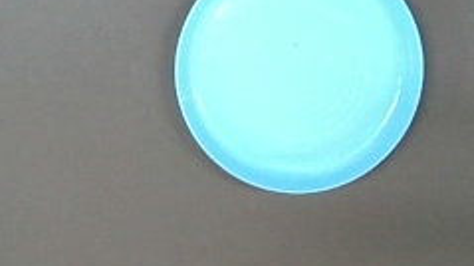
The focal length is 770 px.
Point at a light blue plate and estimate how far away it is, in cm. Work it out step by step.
Position in the image: (300, 70)
Edge pixels: (189, 124), (411, 13)
Apparent size = √((411 - 189)² + (124 - 13)²) = 248 px
Physical size ≈ 18.5 cm
Depth = focal length · physical size / apparent size = 770 · 18.5 / 248 = 57.4 cm
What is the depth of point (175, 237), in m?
0.626
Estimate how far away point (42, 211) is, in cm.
63.0
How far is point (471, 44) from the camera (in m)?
0.583
